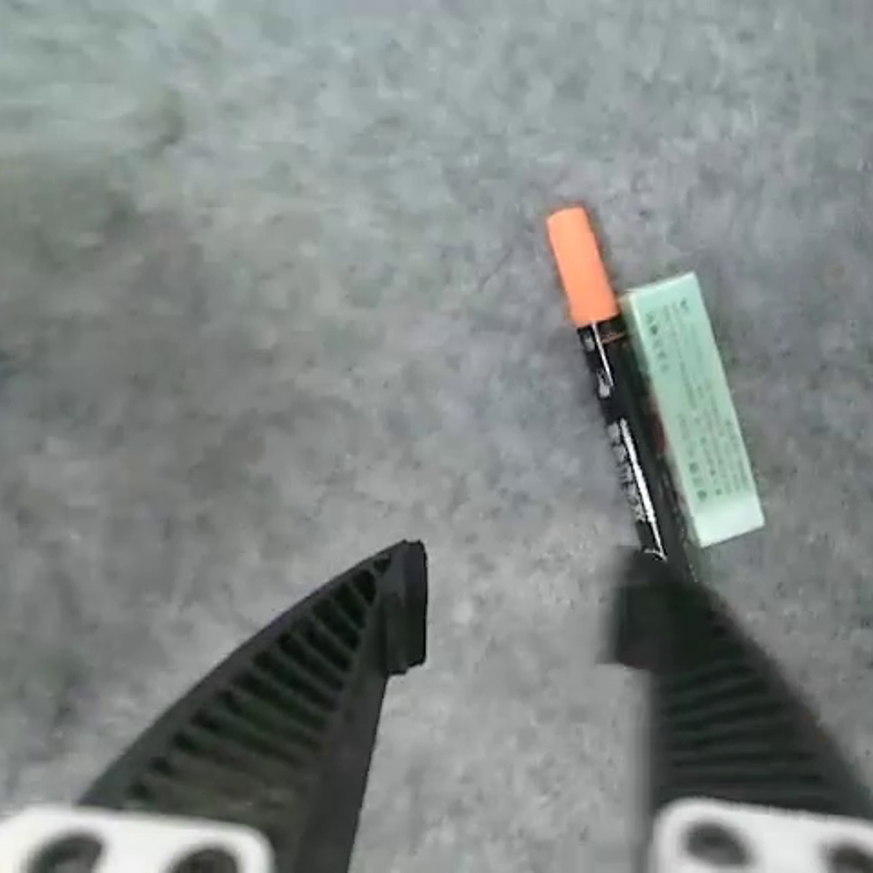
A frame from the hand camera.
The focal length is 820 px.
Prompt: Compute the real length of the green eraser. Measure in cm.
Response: 6 cm

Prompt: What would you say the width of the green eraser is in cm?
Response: 2 cm

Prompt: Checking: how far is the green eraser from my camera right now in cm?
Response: 20 cm

